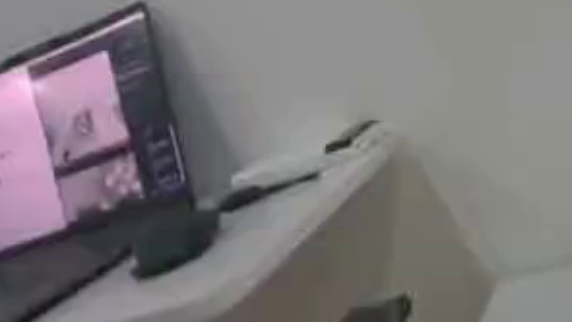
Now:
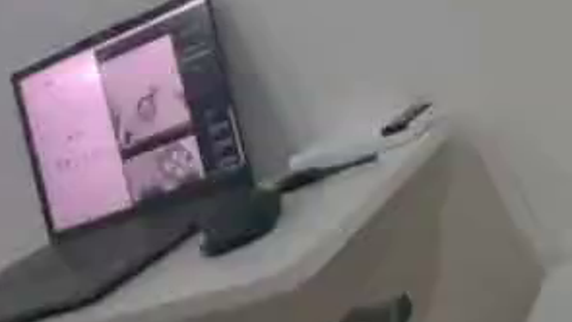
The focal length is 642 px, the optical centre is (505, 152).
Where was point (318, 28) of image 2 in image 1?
[262, 44]
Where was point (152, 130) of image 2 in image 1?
[88, 149]
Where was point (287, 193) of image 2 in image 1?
[227, 212]
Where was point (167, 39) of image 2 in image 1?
[104, 56]
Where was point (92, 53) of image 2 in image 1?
[24, 70]
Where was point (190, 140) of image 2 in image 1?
[129, 158]
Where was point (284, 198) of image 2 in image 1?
[222, 218]
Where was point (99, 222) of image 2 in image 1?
[32, 243]
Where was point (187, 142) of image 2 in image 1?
[125, 160]
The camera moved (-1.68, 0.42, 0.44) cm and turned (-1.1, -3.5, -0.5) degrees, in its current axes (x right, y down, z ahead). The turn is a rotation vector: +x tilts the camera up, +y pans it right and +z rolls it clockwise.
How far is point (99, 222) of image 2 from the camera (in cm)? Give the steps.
In image 1: (32, 243)
Lens distortion: small
With the camera's turn undone = (32, 243) rotated by (1.1, 3.5, 0.5) degrees = (90, 223)
Disparity in x = 90 - 99 = -9 px, too small to triangulate
Depth: about 85.6 cm
